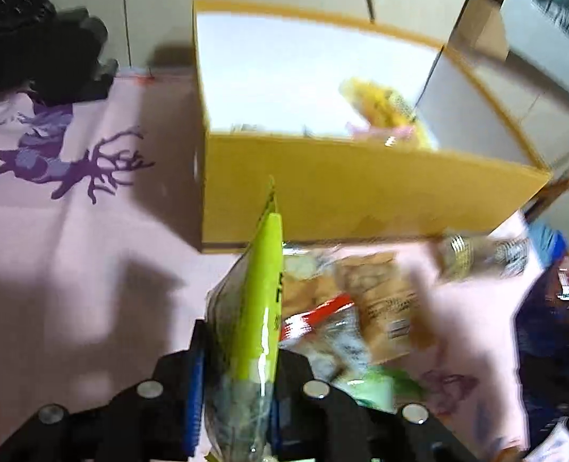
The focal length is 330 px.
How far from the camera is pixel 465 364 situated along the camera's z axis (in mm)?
250

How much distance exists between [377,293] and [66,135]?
341mm

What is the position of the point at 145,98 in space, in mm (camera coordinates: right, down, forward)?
(-159, -161, 340)

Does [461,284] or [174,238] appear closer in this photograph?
[174,238]

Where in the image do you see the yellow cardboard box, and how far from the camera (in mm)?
(364, 194), 213 mm

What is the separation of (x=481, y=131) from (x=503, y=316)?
211 millimetres

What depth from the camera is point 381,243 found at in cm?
28.8

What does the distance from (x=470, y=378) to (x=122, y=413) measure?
0.967 feet

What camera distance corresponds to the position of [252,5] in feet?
0.93

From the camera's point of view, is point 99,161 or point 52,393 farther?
point 99,161

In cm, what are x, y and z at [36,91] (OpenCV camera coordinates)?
(-29.0, -17.7, 28.5)

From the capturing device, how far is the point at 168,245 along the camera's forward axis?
9.66 inches

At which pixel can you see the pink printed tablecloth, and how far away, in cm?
(30, 247), 21.1 cm

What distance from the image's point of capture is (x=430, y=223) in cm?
27.1

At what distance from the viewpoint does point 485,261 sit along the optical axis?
0.938ft

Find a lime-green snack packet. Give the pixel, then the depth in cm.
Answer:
(250, 332), 7.7 cm

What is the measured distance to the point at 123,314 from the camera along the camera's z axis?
0.21m

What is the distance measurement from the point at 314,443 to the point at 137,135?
12.75 inches

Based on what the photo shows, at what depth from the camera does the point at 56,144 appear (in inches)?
10.78

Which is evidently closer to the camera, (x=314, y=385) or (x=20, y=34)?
(x=314, y=385)
